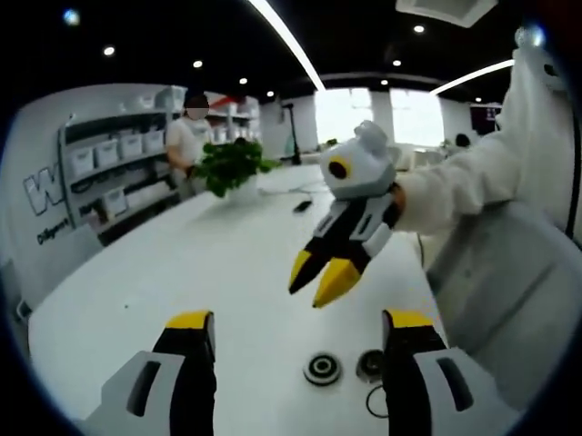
[request] I want to know how far the point at 331,91 is from the green plant at 228,163. Answer in a sentence.
[reply] A straight line from the point at 331,91 to the green plant at 228,163 would be 461.7 centimetres long.
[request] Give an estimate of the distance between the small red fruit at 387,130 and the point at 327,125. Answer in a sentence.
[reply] This image doesn't seem to have a small red fruit in it.
[request] Can you see the person? Reply YES or NO.
[reply] YES
[request] Less than 80 centimetres between the lens and the point at 133,210? Reply YES or NO.
[reply] NO
